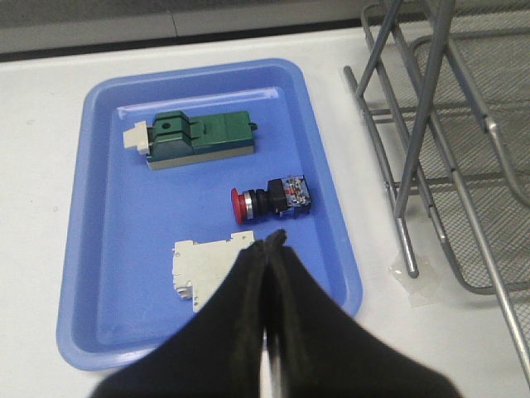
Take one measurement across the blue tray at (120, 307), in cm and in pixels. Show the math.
Real size ≈ 25.8 cm
Edges: (68, 232), (330, 176)
Size in the image = √((330 - 68)² + (232 - 176)²) = 268 px
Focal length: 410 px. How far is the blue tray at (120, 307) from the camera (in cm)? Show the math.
Distance from the camera = focal length · real size / size in the image = 410 · 25.8 / 268 = 39.5 cm
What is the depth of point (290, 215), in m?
0.412
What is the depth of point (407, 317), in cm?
36.7
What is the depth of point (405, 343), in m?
0.356
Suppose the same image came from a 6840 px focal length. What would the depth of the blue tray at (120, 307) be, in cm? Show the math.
Distance from the camera = focal length · real size / size in the image = 6840 · 25.8 / 268 = 658.5 cm
